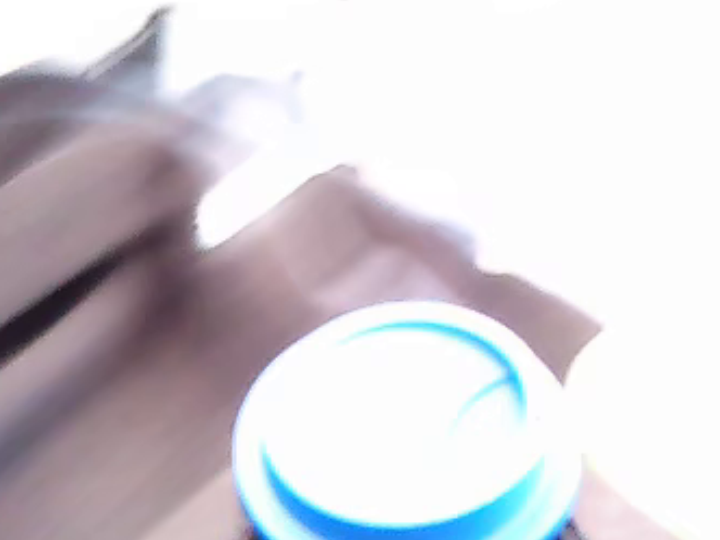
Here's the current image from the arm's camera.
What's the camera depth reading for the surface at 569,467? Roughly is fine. 0.10 metres.
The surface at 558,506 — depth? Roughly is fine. 0.09 metres.
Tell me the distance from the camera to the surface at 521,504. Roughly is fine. 0.09 metres.
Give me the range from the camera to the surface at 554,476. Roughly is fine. 0.10 metres.
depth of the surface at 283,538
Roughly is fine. 0.09 metres.
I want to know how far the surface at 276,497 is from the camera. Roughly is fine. 0.09 metres.
